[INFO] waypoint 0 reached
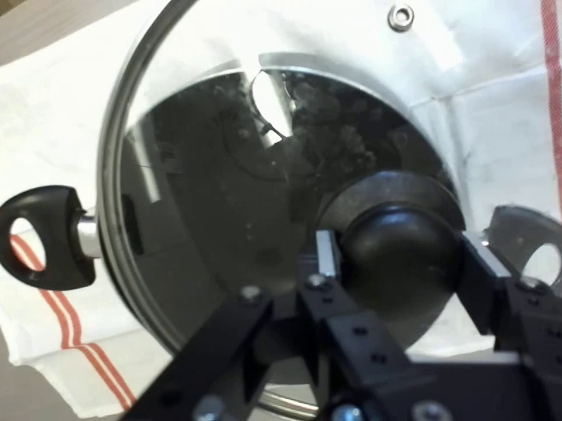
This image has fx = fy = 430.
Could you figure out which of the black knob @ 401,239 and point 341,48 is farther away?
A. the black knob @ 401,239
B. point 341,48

B

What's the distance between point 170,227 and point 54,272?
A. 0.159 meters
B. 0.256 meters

A

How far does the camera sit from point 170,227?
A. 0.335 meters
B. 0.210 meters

B

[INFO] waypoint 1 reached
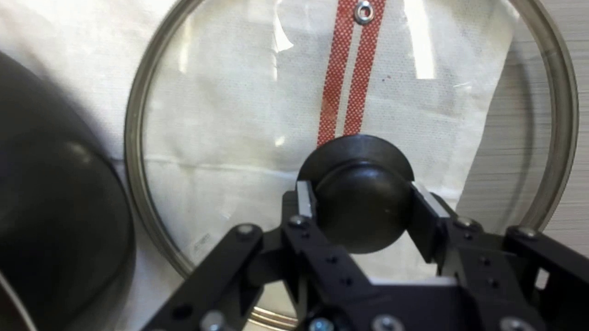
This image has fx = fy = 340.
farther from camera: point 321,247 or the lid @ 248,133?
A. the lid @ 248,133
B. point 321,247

A

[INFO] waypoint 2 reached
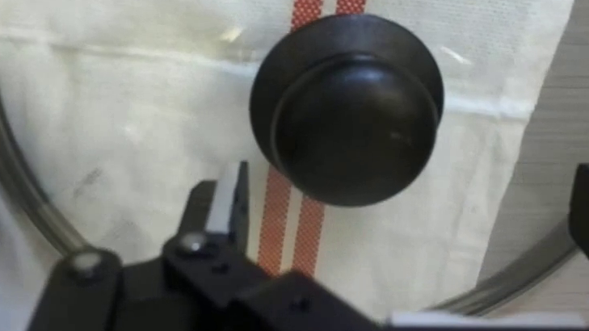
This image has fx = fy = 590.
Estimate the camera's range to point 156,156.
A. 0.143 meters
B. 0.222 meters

B

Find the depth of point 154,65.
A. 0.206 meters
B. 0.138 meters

A

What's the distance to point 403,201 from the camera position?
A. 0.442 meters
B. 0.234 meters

B

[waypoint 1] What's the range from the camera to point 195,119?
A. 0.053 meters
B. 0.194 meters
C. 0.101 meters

B

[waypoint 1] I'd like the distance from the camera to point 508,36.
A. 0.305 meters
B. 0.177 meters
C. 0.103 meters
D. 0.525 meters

B

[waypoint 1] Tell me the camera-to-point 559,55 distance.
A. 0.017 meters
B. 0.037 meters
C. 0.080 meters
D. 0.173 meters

D

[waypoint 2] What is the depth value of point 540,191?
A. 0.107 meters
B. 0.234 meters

B

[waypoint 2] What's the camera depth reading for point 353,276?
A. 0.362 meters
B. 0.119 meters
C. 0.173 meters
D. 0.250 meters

D

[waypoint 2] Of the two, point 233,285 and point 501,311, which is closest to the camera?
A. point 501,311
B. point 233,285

B

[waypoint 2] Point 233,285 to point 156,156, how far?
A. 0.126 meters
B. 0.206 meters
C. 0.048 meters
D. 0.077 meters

A

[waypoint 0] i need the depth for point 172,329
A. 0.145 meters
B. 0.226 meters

B

